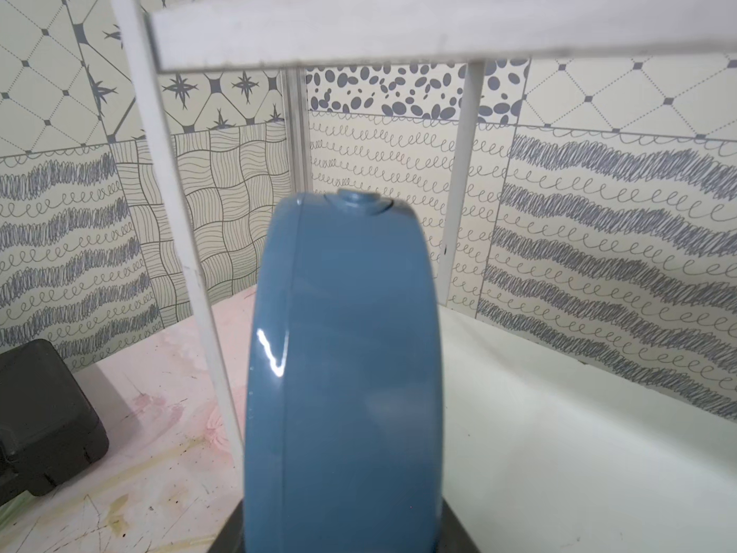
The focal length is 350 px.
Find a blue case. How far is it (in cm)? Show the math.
Location: (344, 446)
Edge pixels: (247, 403), (443, 408)
Span in pixels = √((443 - 247)² + (408 - 403)²) = 196 px
Real span ≈ 3.7 cm
Distance from the camera = focal length × real span / span in pixels = 350 × 3.7 / 196 = 6.6 cm
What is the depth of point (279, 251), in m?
0.077
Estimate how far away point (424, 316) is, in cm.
7.1
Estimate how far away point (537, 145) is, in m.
0.432
